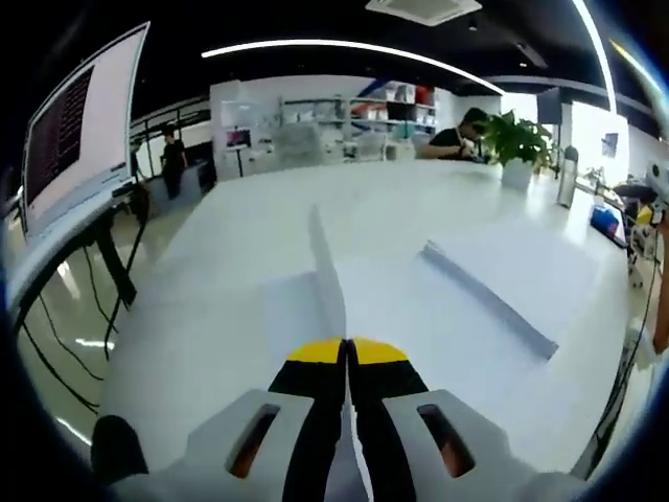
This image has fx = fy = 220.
### From the camera, how far is the white table at column 230, row 314?
Options: 201 millimetres | 373 millimetres | 108 millimetres
201 millimetres

### i need the depth for the single sheet at column 327, row 277
Options: 254 millimetres | 141 millimetres | 458 millimetres
254 millimetres

### The white table at column 230, row 314 is how far from the single sheet at column 327, row 277?
Options: 50 millimetres | 77 millimetres | 118 millimetres | 180 millimetres
118 millimetres

### Can you tell how far the spot at pixel column 248, row 188 is from the camera?
Options: 716 millimetres | 155 millimetres | 72 millimetres | 333 millimetres
716 millimetres

### Which is farther away in this picture, the spot at pixel column 209, row 97 or the spot at pixel column 309, row 142?
Options: the spot at pixel column 209, row 97 | the spot at pixel column 309, row 142
the spot at pixel column 209, row 97

### For the spot at pixel column 422, row 369 and the spot at pixel column 429, row 267, whose distance to the camera is larger?
Options: the spot at pixel column 429, row 267 | the spot at pixel column 422, row 369
the spot at pixel column 429, row 267

### The spot at pixel column 259, row 129 is how far from the camera?
Options: 1787 millimetres | 2691 millimetres | 6099 millimetres | 4051 millimetres
4051 millimetres

